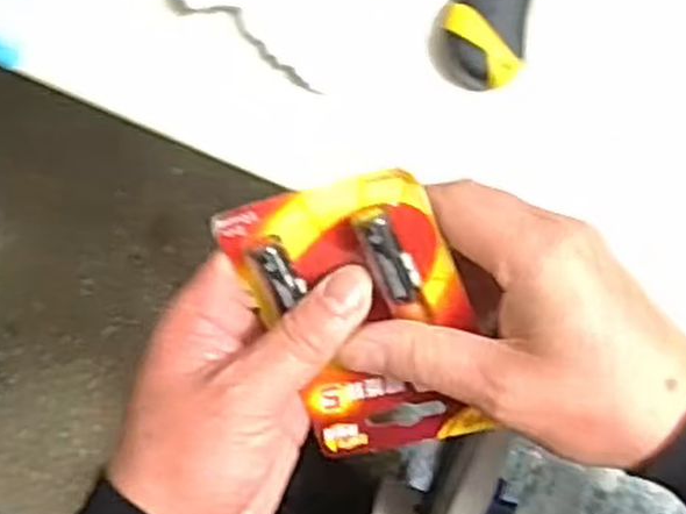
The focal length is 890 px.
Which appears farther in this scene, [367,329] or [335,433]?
[335,433]

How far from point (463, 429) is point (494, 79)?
0.158m

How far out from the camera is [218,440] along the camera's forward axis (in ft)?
0.999

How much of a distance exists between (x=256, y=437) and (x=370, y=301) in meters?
0.063

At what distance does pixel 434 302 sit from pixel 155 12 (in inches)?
8.29

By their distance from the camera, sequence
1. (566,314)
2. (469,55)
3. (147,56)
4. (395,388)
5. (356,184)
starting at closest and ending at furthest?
(566,314)
(356,184)
(395,388)
(469,55)
(147,56)

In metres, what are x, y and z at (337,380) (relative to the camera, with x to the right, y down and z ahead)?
(-0.002, 0.051, 0.366)

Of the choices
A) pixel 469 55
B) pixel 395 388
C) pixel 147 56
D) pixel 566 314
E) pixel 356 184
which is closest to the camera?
pixel 566 314

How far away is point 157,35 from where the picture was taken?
1.442 feet

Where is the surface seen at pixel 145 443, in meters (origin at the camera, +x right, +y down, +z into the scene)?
(-0.067, 0.064, 0.312)

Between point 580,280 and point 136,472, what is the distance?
0.535 ft

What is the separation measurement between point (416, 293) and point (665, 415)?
97mm

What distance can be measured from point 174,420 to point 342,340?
64 millimetres

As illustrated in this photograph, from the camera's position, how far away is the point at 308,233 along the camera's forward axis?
1.088 feet

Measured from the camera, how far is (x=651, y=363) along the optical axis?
289 millimetres

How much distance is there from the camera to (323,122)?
42.6 centimetres

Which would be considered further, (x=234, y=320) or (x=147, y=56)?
(x=147, y=56)

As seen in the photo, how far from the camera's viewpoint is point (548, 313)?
0.289 meters

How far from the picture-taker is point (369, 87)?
1.385 ft

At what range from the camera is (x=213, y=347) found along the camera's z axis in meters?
0.328

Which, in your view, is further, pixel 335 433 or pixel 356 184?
pixel 335 433

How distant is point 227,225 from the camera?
1.101 ft

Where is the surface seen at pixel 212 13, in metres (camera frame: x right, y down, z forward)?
(-0.063, -0.117, 0.436)
